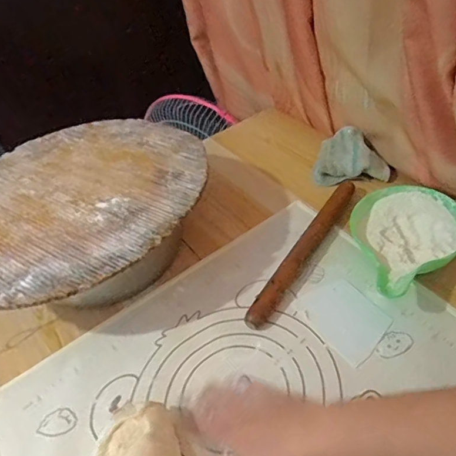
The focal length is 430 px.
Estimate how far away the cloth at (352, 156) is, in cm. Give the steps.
Opposite edges: (312, 171), (391, 171)
Physical size: about 13.4 cm
Size in pixels = 391 - 312 = 79 px
Distance from the camera = focal length * physical size / size in pixels = 430 * 13.4 / 79 = 72.9 cm
